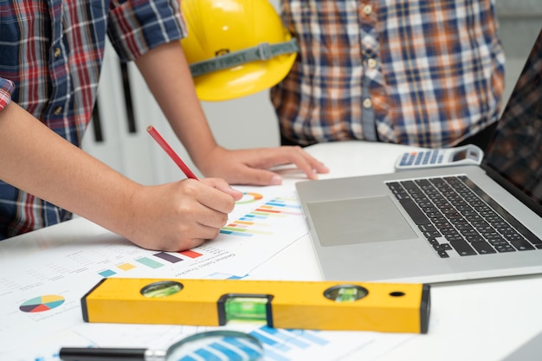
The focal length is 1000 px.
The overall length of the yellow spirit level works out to 30 centimeters.
